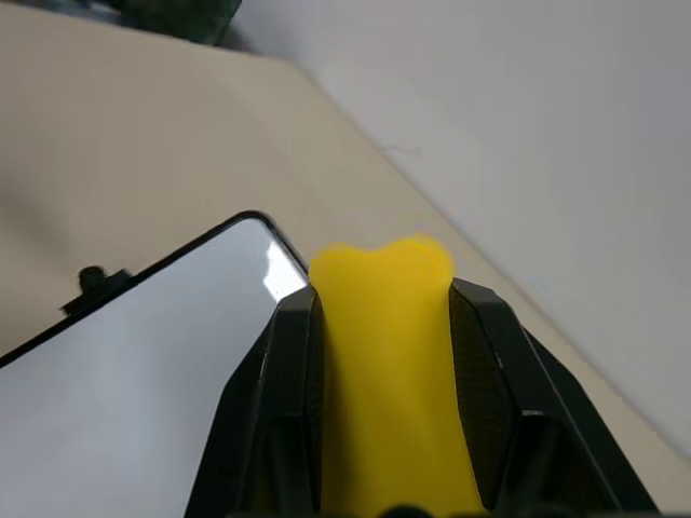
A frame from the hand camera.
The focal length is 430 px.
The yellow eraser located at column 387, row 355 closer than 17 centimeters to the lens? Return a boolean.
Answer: true
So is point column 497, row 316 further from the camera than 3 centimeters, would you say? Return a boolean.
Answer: true
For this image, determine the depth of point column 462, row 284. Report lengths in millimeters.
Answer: 92 millimeters
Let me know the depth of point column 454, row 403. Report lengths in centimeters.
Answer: 8.5 centimeters
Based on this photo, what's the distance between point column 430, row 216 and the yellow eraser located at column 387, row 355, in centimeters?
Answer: 44.1 centimeters
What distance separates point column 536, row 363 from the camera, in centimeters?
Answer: 6.6 centimeters
